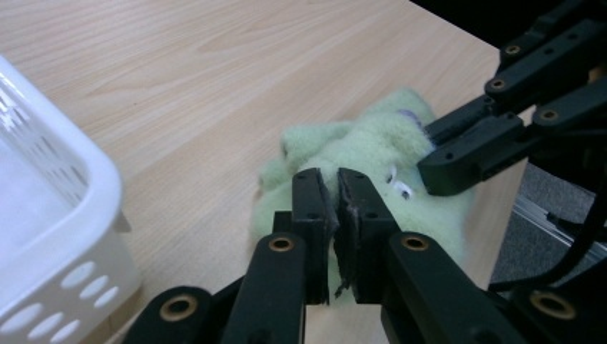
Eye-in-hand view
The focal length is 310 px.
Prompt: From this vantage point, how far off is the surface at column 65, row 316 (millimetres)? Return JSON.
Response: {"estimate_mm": 98}

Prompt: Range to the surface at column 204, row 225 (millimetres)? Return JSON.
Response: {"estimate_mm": 160}

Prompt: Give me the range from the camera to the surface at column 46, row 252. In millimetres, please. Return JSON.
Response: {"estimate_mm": 63}

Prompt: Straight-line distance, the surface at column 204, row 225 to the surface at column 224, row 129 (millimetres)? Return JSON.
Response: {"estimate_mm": 69}

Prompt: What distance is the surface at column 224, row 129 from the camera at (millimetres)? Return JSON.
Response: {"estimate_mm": 201}

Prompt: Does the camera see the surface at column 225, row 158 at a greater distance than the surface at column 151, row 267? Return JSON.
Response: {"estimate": true}

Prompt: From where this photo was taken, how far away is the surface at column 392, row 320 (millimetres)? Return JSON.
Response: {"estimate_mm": 71}

